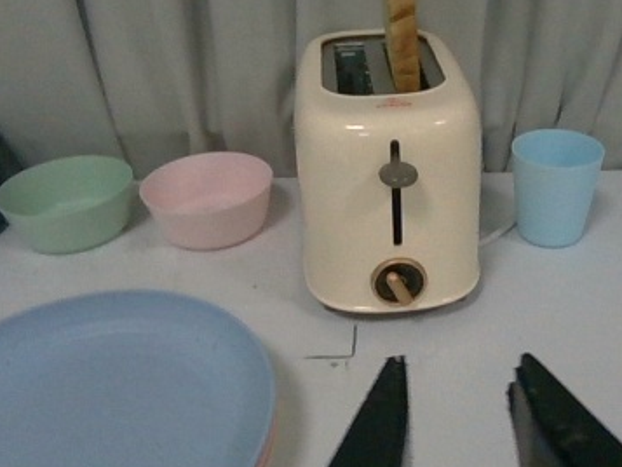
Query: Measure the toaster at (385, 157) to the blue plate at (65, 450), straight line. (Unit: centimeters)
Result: 26.5
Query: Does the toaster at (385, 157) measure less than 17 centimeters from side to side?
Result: Yes
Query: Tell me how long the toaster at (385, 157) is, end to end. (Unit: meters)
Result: 0.198
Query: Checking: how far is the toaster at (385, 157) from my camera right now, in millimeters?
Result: 451
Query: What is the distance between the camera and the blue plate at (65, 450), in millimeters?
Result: 412
